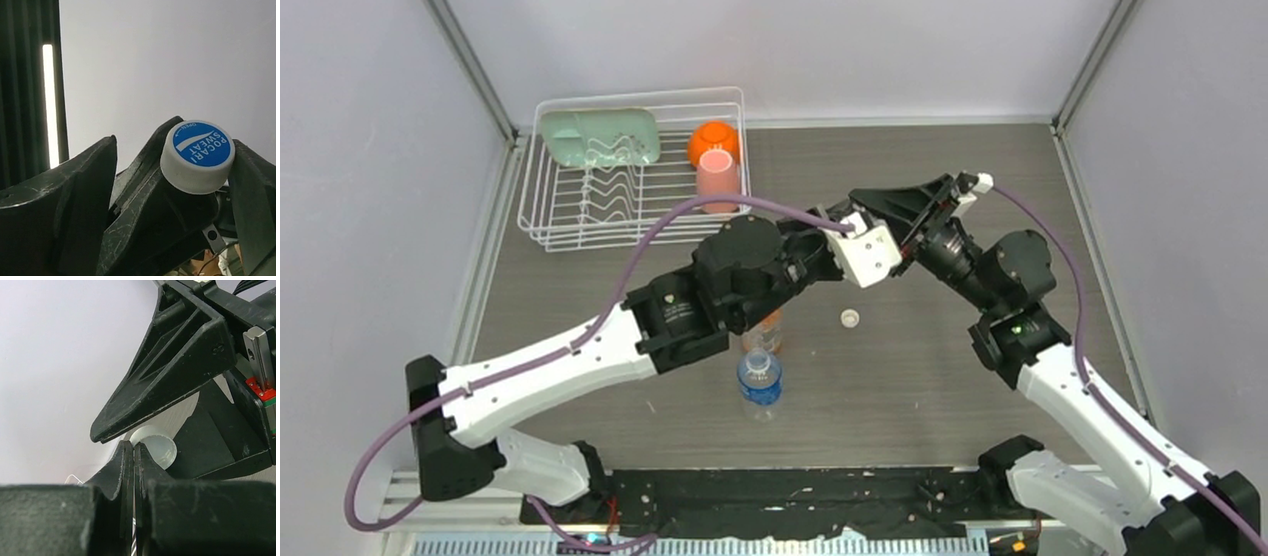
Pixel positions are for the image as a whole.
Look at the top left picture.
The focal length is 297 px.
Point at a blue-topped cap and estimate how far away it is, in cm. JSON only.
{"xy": [197, 156], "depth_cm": 12.7}
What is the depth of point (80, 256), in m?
0.092
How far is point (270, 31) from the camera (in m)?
0.746
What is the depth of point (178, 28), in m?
0.809
